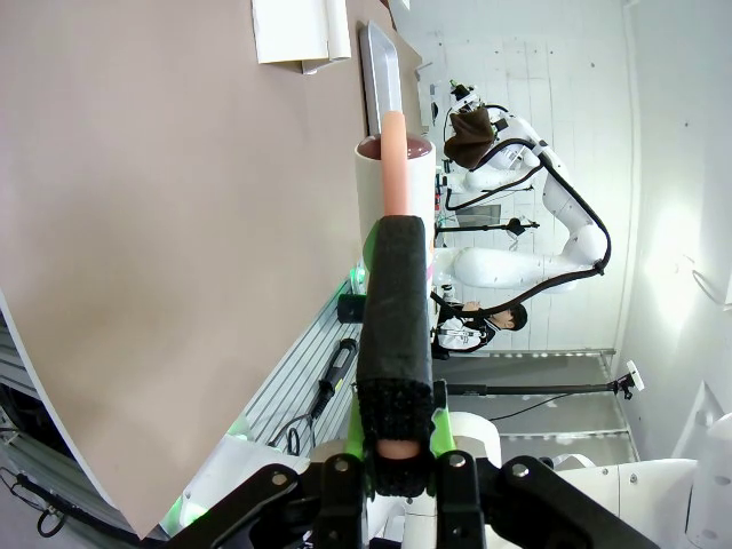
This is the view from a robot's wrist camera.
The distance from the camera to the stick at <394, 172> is 165 mm.
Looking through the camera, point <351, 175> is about 723 mm away.
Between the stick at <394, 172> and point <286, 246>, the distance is 344 mm.
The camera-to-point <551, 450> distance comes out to 2990 mm.
